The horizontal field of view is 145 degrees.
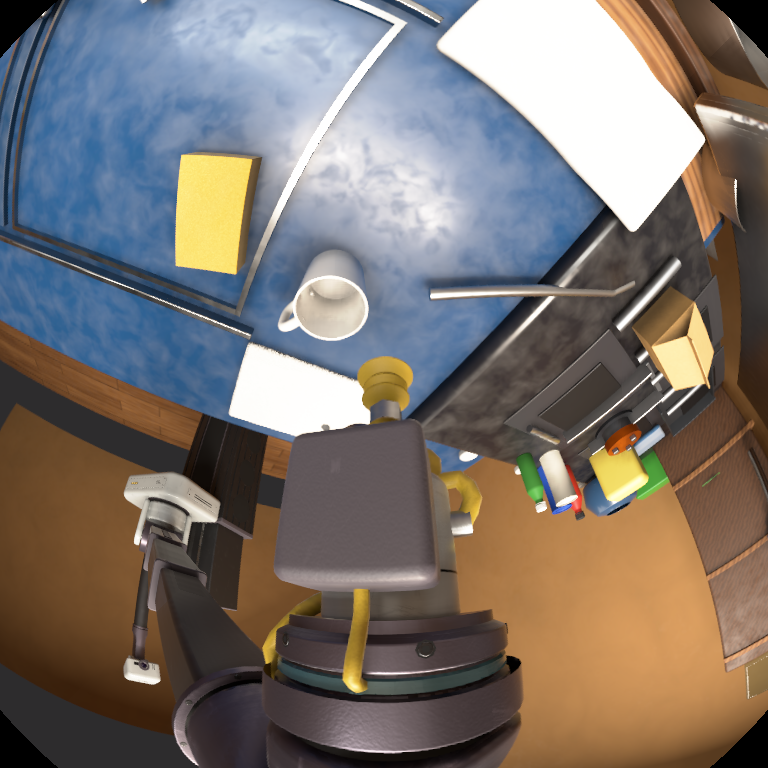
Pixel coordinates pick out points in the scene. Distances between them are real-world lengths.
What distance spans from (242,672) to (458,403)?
458mm

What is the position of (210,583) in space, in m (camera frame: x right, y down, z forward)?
(-0.575, 0.661, 0.738)

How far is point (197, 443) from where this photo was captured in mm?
1176

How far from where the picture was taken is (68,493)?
5.377 feet

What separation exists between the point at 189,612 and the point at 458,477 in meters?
0.250

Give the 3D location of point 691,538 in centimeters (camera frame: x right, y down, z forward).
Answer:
(126.5, 63.6, 66.2)

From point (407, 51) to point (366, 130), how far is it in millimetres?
102

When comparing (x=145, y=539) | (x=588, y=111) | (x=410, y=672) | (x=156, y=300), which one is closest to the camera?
(x=410, y=672)

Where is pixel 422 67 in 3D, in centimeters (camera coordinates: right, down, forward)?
(3.8, -31.0, 17.9)

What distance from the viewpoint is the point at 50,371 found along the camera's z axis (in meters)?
1.380

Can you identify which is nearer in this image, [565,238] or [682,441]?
[565,238]

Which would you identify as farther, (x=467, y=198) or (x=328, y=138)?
(x=467, y=198)

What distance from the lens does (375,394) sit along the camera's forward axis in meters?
0.121

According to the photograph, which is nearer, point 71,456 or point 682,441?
point 682,441

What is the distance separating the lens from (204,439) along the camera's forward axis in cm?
118.3

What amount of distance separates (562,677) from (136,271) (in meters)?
2.065

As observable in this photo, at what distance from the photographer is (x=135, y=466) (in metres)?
2.311

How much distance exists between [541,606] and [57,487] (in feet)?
13.190

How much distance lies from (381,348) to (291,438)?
0.912 ft

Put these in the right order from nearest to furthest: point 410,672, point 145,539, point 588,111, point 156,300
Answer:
point 410,672, point 588,111, point 156,300, point 145,539

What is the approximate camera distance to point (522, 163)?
25.3cm

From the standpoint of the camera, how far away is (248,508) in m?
1.068

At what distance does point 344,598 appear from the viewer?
0.199 ft
